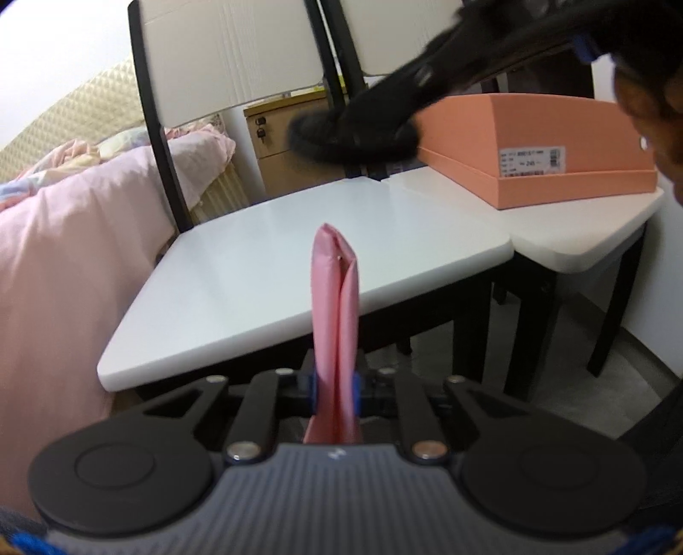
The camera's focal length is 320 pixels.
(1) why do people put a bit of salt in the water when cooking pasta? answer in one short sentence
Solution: it seasons the pasta while it cooks so it tastes better.
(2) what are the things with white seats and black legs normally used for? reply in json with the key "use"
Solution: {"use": "sitting on"}
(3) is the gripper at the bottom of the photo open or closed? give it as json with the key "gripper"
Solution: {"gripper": "closed"}
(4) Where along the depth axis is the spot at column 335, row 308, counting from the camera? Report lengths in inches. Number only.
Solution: 5.2
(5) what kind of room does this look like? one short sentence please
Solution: it looks like a bedroom, with a bed off to the left.
